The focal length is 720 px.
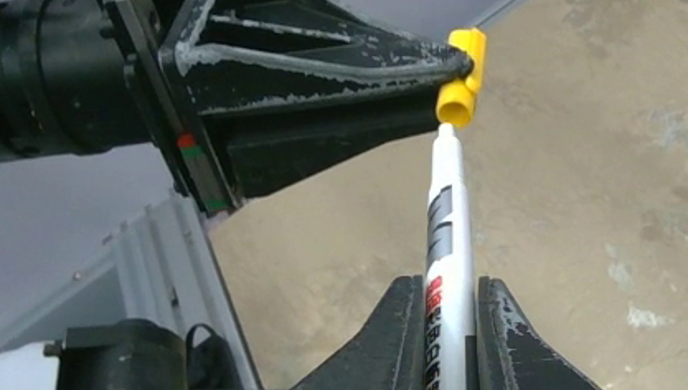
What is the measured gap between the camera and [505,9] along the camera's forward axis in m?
0.68

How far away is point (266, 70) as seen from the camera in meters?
0.21

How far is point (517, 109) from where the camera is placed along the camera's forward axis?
585 millimetres

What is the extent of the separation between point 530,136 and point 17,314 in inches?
20.92

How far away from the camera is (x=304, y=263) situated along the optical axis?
610 mm

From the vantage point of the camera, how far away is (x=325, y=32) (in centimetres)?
23.3

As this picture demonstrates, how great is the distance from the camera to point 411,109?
219 millimetres

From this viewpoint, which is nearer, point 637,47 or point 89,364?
point 89,364

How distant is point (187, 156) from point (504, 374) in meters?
0.17

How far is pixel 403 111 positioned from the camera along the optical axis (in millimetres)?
220

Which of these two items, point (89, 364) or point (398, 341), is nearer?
point (398, 341)

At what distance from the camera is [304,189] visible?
0.66 meters

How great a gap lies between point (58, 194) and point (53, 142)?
0.46 meters

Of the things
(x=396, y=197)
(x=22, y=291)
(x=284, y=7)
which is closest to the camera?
(x=284, y=7)

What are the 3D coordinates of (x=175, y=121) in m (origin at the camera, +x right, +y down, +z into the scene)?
(-0.051, -0.023, 0.232)

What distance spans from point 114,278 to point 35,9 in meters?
0.50

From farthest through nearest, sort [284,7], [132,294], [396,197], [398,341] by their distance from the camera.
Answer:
1. [132,294]
2. [396,197]
3. [284,7]
4. [398,341]

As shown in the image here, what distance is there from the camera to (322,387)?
8.7cm

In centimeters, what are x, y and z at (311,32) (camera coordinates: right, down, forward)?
(-1.0, -5.2, 23.2)

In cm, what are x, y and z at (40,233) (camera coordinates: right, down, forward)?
(-27.8, 3.5, 72.2)

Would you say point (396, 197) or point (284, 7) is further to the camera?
point (396, 197)

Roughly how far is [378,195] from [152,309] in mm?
222

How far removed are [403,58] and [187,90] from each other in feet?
0.21
